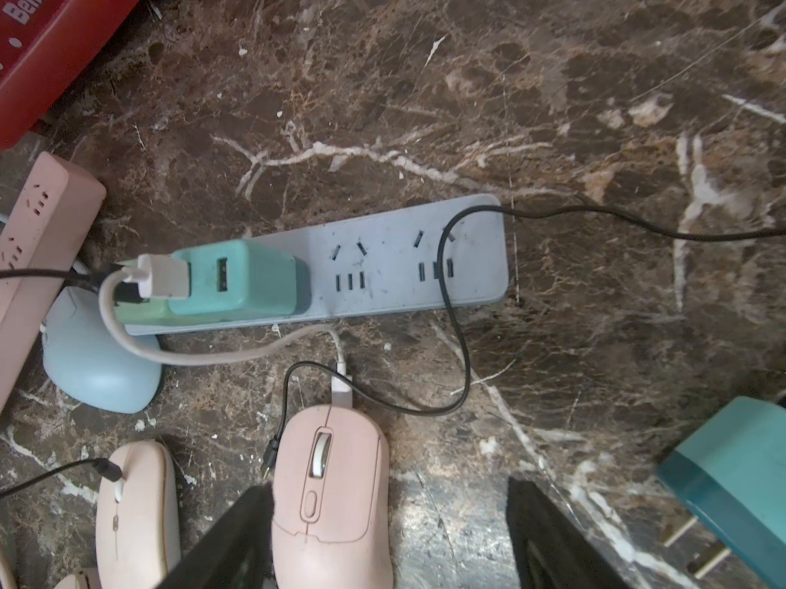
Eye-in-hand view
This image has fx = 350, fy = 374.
- I'm trying to figure out the layout here. Is the pink mouse seen at (331, 559) on the left or the right of the blue mouse seen at (93, 369) in the photo?
a. right
b. left
- a. right
- Quick one: is the teal adapter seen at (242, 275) right or left of the gripper in the frame?
a. right
b. left
- b. left
- To be placed on the blue mouse seen at (93, 369), does the teal adapter have to go down or up in the frame?
a. up
b. down
- b. down
- what vertical direction in the picture gets the gripper away from the pink mouse seen at (331, 559), down or up?
a. up
b. down
- a. up
- Which way, closer to the camera or farther from it, must the blue mouse seen at (93, 369) be carried to arrive at the teal adapter?
a. closer
b. farther
- a. closer
